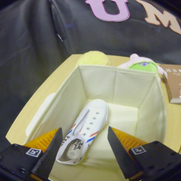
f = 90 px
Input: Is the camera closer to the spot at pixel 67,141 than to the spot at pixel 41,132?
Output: no
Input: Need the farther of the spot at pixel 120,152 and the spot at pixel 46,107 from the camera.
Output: the spot at pixel 46,107
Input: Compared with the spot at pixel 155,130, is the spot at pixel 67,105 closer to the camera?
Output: no
